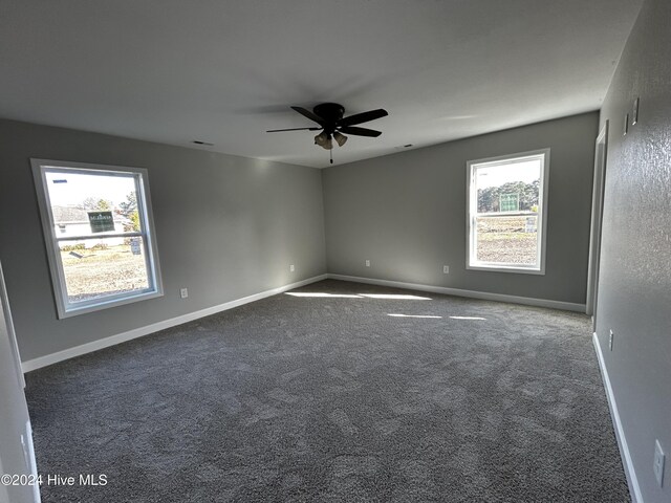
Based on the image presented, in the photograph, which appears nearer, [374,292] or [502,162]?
[502,162]

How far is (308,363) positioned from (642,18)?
3.22 metres

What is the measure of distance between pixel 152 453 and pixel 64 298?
91.2 inches

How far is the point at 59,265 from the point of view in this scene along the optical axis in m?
3.06

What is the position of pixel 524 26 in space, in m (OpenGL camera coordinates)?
(1.11, 1.32, -1.71)

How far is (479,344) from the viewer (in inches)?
116

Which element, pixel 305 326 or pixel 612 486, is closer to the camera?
pixel 612 486

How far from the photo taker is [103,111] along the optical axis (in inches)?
104

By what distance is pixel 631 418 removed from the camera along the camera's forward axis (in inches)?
58.2

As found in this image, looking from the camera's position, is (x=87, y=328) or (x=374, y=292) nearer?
(x=87, y=328)

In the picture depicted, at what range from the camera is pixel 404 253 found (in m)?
5.19

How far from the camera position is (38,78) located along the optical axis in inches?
78.5

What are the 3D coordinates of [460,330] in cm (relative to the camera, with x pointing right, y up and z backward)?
(141, -89, -329)

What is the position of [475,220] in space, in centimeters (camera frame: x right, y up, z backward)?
(210, 46, -439)

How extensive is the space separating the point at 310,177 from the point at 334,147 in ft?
5.33

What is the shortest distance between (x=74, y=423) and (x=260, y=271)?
3.17m

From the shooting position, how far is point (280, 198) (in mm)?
5336

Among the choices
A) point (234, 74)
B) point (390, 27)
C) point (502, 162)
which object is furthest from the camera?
point (502, 162)

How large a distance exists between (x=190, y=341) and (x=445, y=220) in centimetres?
395

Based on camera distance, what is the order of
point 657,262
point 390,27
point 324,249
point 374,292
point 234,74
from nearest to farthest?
point 657,262 < point 390,27 < point 234,74 < point 374,292 < point 324,249

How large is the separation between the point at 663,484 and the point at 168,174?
15.6ft

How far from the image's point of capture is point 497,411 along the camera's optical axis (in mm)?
1977

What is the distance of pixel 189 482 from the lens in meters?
1.55
